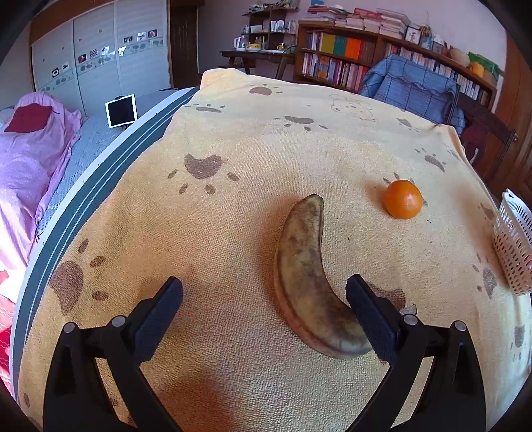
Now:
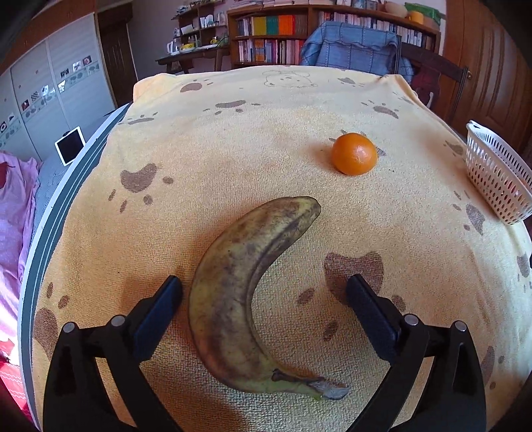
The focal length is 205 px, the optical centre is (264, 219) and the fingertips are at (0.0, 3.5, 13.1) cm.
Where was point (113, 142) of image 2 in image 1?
[179, 122]
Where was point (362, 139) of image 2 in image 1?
[413, 188]
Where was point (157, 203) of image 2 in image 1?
[220, 195]
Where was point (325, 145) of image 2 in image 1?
[378, 183]
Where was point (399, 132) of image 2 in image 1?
[442, 186]
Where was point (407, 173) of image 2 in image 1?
[442, 227]
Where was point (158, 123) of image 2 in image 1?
[226, 117]
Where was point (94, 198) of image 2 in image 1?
[152, 172]
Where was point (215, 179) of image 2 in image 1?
[280, 190]
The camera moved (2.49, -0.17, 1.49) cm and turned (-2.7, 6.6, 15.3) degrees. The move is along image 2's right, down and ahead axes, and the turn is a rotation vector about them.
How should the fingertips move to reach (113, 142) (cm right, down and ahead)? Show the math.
Match in image 1: (179, 122)
Lens distortion: too large to triangulate
Depth: about 19.6 cm
Right of the camera: about -19.4 cm
Down from the camera: about -9.9 cm
Offset = (right, down, depth) - fingertips = (-19.4, -9.9, 19.6) - (0.0, 3.5, 13.1) = (-19.4, -13.4, 6.5) cm
If I closed now, would that point be between the fingertips? no
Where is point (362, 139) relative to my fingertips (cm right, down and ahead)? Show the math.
Match in image 1: (413, 188)
Lens distortion: too large to triangulate
Depth: about 14.9 cm
Right of the camera: about 8.3 cm
Down from the camera: about -6.7 cm
Offset = (right, down, depth) - fingertips = (8.3, -6.7, 14.9) - (0.0, 3.5, 13.1) = (8.3, -10.2, 1.8) cm
If I closed now, would that point be between the fingertips? no
